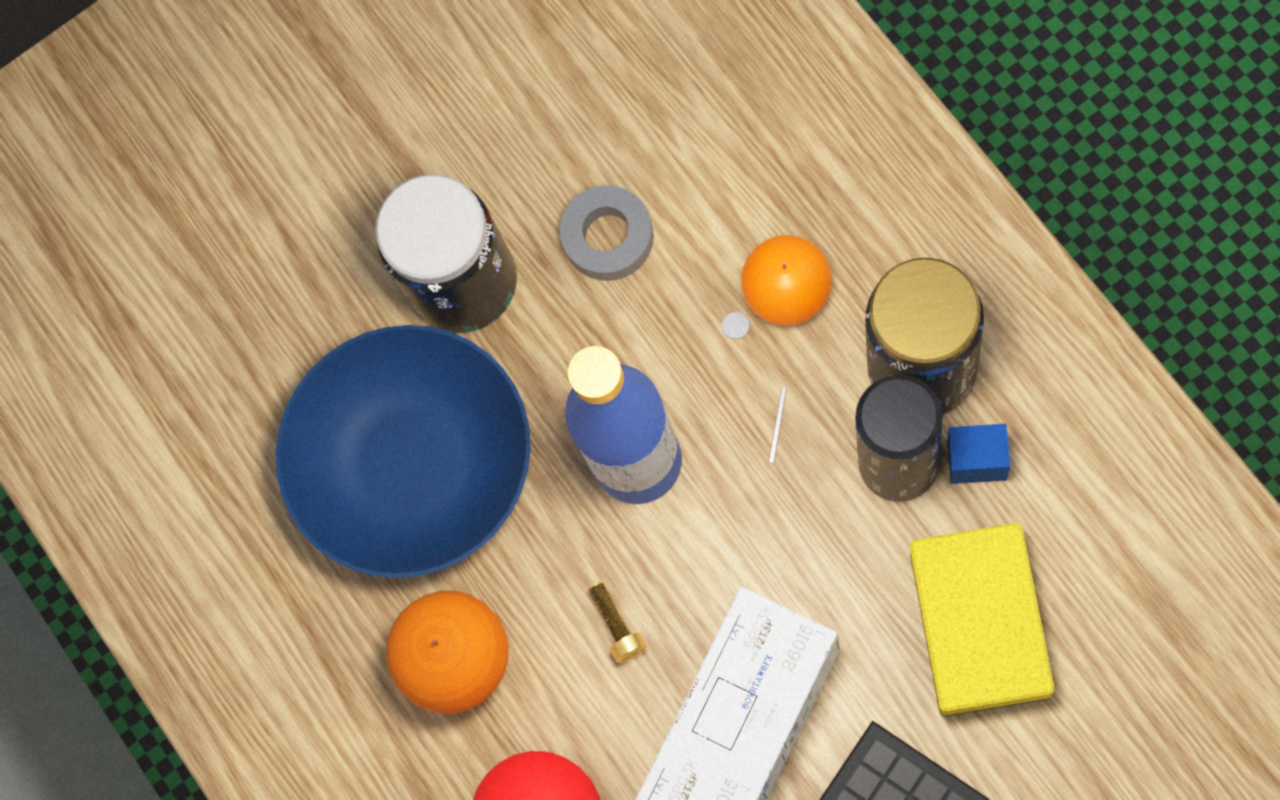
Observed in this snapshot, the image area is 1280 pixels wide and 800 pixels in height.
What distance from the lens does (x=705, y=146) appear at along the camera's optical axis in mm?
1598

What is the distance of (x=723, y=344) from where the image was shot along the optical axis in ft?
5.124

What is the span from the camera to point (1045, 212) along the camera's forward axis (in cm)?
220.1

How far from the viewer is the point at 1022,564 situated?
57.88 inches

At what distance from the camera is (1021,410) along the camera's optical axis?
1.529 m

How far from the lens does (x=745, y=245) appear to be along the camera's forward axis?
1578 mm

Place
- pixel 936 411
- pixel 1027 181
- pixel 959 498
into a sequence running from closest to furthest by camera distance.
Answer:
pixel 936 411
pixel 959 498
pixel 1027 181

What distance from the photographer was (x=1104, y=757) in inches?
57.78

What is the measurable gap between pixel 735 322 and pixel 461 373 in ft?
0.618

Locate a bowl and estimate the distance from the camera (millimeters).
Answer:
[403,451], 1563 millimeters

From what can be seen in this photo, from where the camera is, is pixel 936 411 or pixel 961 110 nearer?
pixel 936 411

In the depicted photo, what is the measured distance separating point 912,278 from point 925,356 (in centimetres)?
5.0

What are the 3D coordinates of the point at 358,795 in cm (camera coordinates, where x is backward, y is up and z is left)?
(-151.3, -25.9, 18.5)

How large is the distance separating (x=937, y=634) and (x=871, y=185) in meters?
0.318

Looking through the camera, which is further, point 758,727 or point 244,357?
point 244,357

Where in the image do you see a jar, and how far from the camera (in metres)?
[926,328], 1.408 metres

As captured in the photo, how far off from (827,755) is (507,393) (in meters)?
0.317

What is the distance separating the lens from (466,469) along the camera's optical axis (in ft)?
5.103

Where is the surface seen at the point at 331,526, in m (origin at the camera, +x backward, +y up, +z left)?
(-1.537, -0.084, 0.206)
